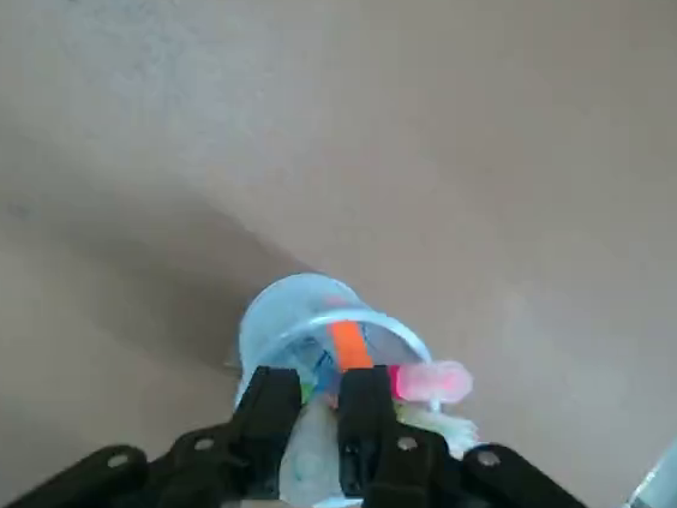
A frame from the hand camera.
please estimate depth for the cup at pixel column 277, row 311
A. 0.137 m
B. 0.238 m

B

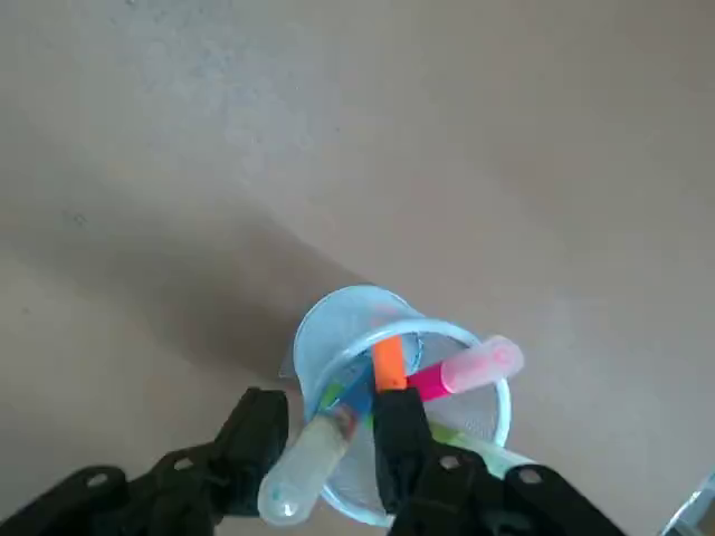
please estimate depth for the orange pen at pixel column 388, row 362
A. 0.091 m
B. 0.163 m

B

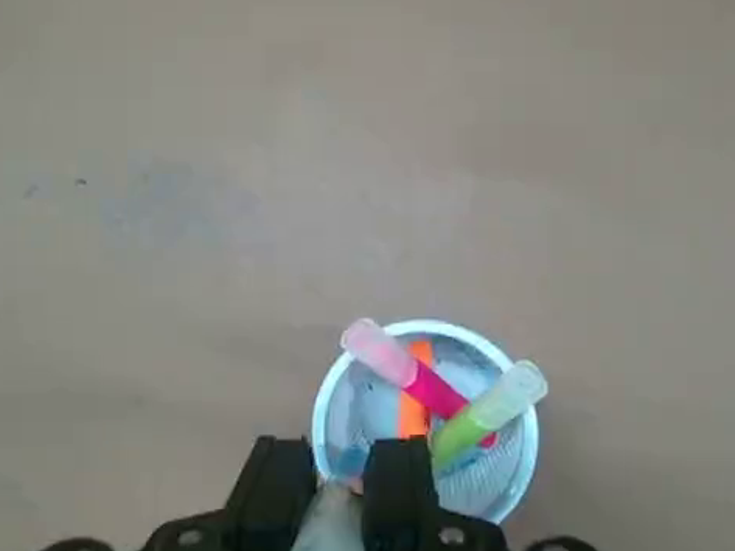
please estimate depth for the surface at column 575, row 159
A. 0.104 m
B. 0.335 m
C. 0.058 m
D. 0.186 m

B

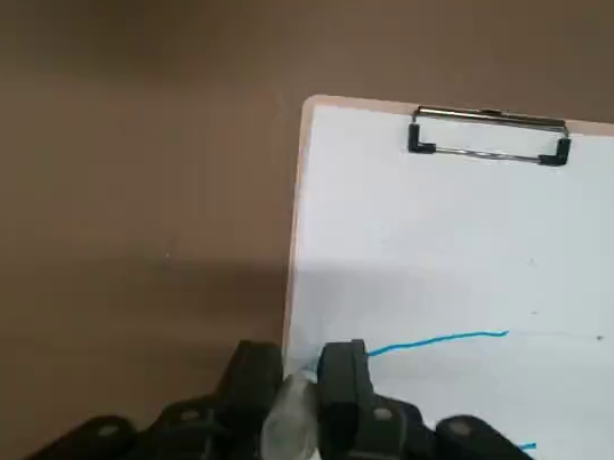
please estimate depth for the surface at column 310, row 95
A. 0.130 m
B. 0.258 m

B

